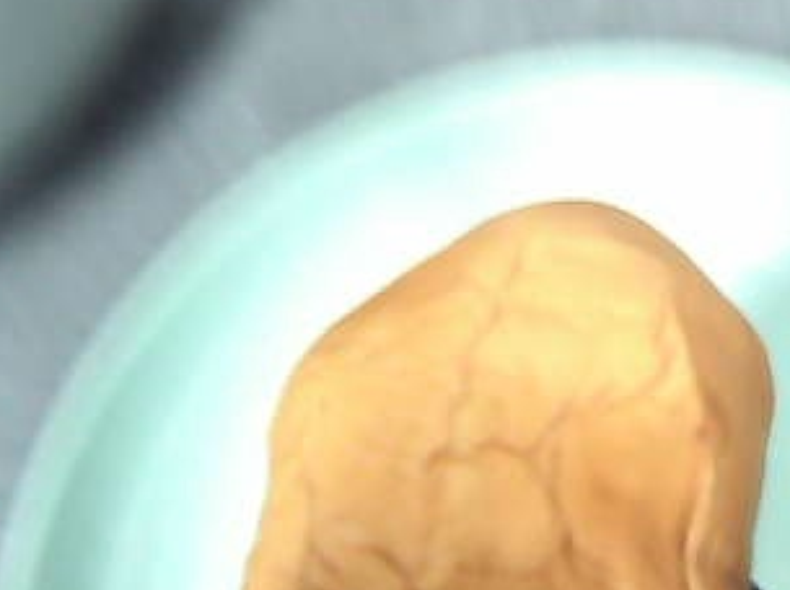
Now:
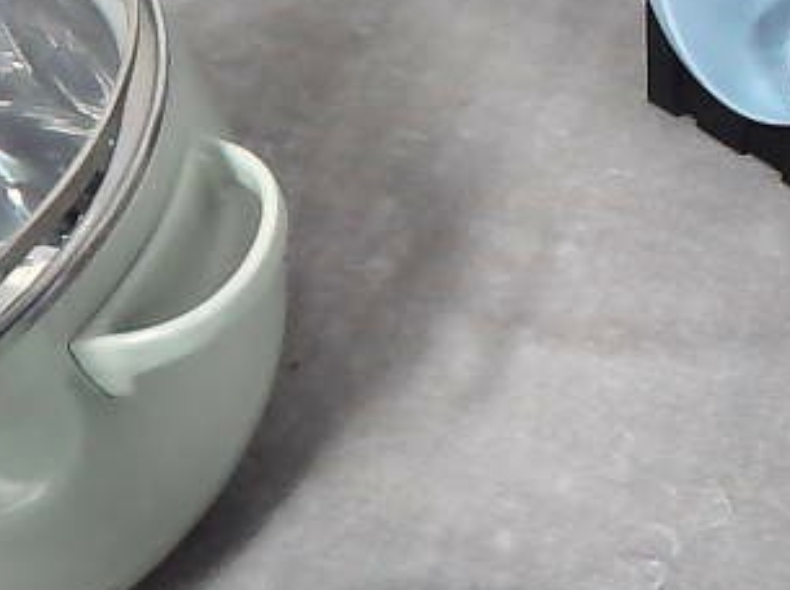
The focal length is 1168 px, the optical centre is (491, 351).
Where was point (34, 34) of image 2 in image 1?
out of view
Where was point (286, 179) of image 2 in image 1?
out of view
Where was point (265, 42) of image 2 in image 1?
out of view
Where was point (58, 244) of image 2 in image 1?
out of view
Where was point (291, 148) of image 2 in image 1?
out of view
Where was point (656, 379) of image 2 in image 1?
out of view
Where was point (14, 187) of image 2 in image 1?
out of view
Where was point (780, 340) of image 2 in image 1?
out of view
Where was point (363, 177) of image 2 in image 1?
out of view
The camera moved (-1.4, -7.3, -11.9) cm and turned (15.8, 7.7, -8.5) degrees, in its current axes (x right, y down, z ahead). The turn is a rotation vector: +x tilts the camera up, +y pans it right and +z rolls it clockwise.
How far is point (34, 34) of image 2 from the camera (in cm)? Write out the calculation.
In image 1: out of view, so can't triangulate
Depth by eye ≈ 38.4 cm
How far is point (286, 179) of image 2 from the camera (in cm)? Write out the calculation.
In image 1: out of view, so can't triangulate
Depth by eye ≈ 47.7 cm
